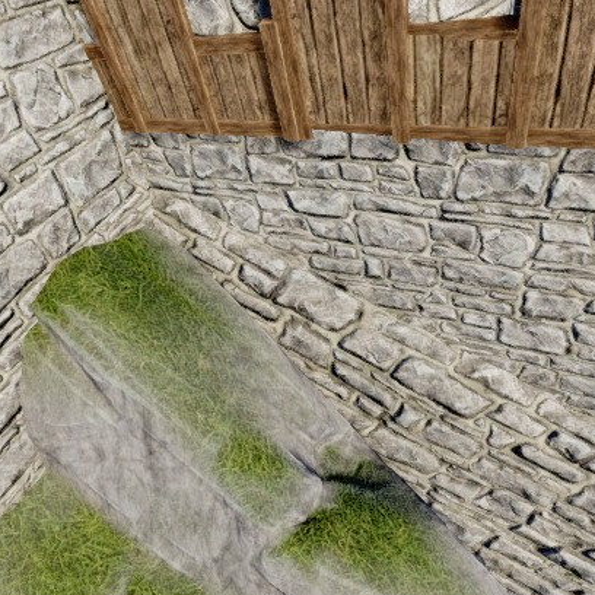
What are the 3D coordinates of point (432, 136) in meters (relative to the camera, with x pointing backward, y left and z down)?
(-3.94, -1.18, -1.42)

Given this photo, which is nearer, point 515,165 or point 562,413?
point 515,165

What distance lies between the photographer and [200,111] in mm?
4681

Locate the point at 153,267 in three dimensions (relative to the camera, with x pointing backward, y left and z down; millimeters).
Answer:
(-5701, 1758, -395)

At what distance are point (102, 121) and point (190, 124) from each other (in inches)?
42.7

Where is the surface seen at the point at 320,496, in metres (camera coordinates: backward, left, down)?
(-5.35, -0.24, 2.11)

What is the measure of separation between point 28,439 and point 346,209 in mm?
4210

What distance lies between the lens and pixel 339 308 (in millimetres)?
6021

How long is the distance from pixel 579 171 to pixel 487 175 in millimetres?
697

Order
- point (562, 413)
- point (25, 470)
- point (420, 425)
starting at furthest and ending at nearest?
point (420, 425)
point (562, 413)
point (25, 470)

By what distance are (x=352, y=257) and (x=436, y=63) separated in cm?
246

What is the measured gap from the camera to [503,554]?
27.1 feet

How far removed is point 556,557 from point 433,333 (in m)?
4.59

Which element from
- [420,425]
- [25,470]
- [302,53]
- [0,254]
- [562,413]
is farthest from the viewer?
[420,425]

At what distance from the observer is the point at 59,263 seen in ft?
16.5

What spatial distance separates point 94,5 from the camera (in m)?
4.24

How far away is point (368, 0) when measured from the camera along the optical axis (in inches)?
131

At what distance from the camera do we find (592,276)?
14.4 ft

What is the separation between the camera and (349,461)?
629cm

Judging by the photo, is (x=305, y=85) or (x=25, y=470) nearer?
(x=305, y=85)

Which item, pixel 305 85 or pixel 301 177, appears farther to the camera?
pixel 301 177

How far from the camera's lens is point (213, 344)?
17.9 feet

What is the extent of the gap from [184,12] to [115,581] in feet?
19.0
